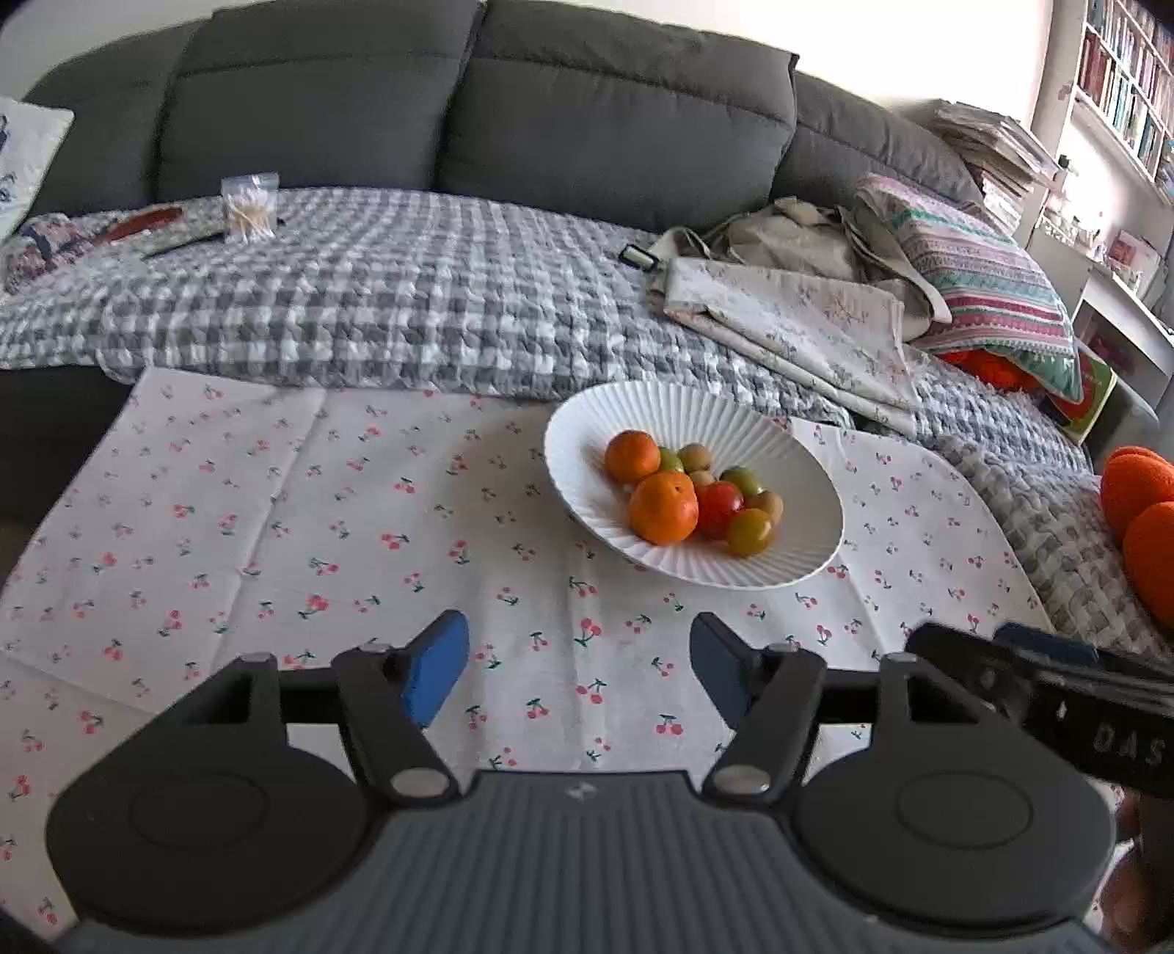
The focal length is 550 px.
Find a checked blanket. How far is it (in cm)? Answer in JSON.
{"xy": [412, 294], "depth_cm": 44.3}
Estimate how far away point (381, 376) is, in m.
0.420
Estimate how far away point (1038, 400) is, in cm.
68.3
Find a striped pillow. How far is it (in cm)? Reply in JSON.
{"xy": [984, 279], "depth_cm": 57.7}
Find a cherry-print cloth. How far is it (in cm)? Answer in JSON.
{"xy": [294, 529], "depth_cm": 31.0}
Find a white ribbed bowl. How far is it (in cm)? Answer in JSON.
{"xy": [800, 470], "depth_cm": 40.1}
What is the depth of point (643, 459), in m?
0.362
